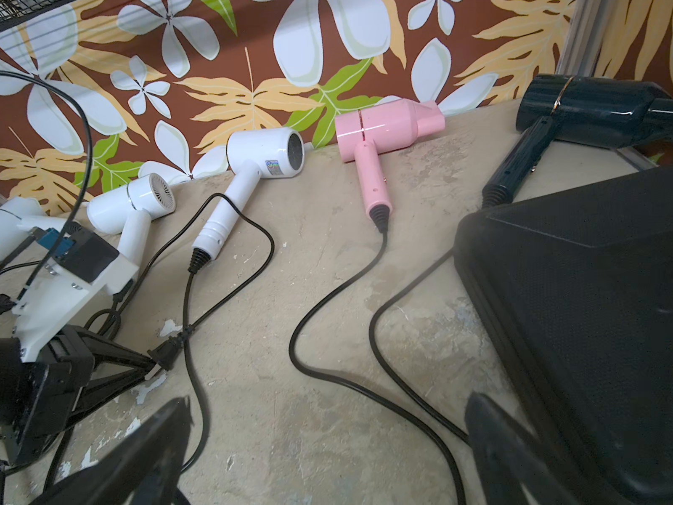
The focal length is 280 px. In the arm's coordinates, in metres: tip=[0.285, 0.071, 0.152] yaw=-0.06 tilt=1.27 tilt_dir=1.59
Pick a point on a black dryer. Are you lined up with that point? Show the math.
Black dryer: at (597, 110)
Where the gripper would land if lowered straight down: (382, 489)
Error right in the picture ~ 0.287 m
Error up in the picture ~ 0.297 m
Picture right, in the arm's axes = (cos(yaw), sin(yaw)) = (cos(-0.06), sin(-0.06)) = (0.998, -0.060)
Picture up, in the arm's axes = (-sin(yaw), cos(yaw)) = (0.060, 0.998)
Move = error right * picture right + error up * picture up = 0.287 * (0.998, -0.060) + 0.297 * (0.060, 0.998) = (0.304, 0.279) m
Goal = tip + move = (0.285, 0.071) + (0.304, 0.279) = (0.589, 0.350) m
Length of the move = sqrt(0.304**2 + 0.279**2) = 0.413 m
Lined up (within 0.02 m)? 0.413 >= 0.02, so no
